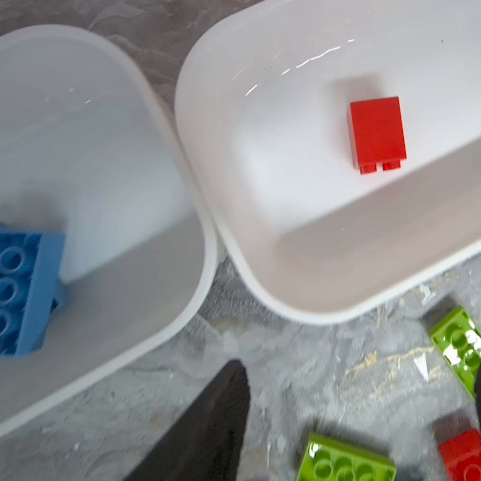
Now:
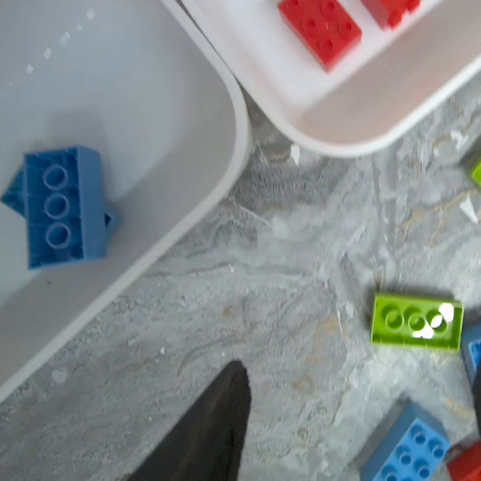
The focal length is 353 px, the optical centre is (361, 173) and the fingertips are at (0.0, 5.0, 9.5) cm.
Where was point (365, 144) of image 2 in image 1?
[326, 317]
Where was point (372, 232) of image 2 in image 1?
[321, 368]
